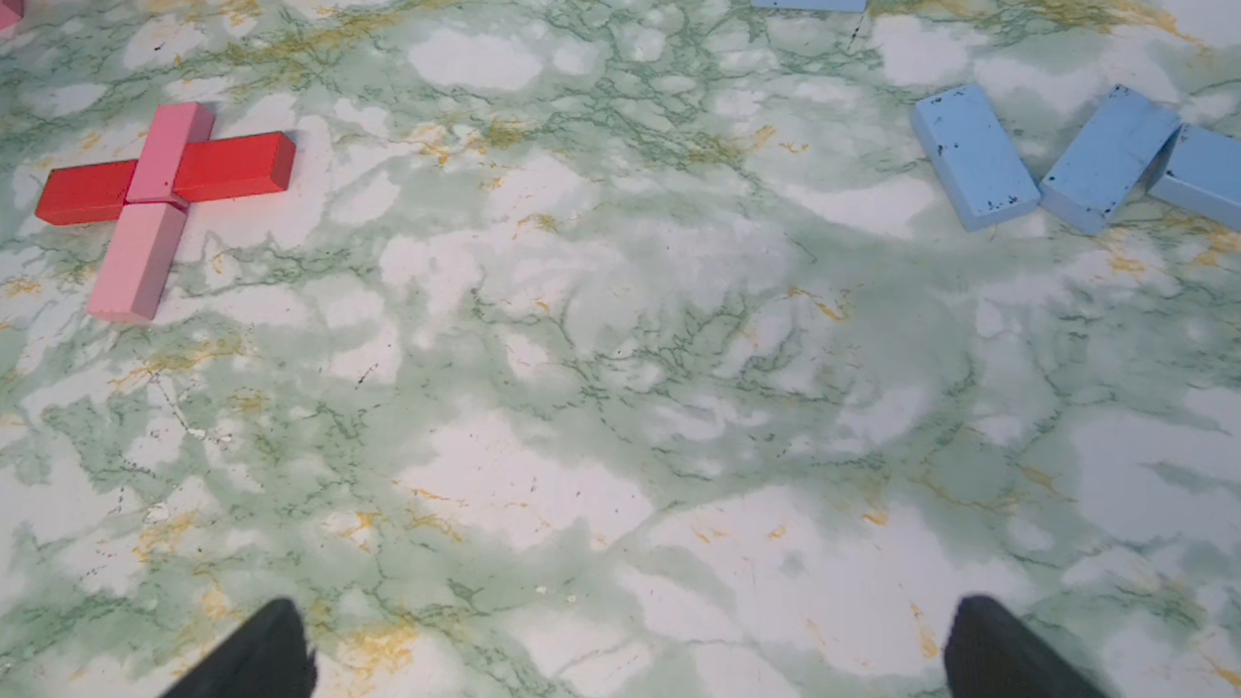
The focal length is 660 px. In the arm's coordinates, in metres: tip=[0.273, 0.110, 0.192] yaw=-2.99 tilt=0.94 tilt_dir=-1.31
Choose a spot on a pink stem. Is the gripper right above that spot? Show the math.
Pink stem: at (139, 263)
Spot straight below the gripper: (684, 623)
Gap right in the picture ~ -0.282 m
Gap up in the picture ~ 0.156 m
Picture right, in the arm's axes = (cos(yaw), sin(yaw)) = (cos(-2.99), sin(-2.99)) = (-0.989, -0.151)
Picture up, in the arm's axes = (-sin(yaw), cos(yaw)) = (0.151, -0.989)
Move = gap right * picture right + gap up * picture up = -0.282 * (-0.989, -0.151) + 0.156 * (0.151, -0.989) = (0.302, -0.112) m
Target = tip + move = (0.273, 0.110) + (0.302, -0.112) = (0.575, -0.002) m
Length of the move = sqrt(0.302**2 + (-0.112)**2) = 0.322 m
Lined up (within 0.02 m)? 0.322 >= 0.02, so no
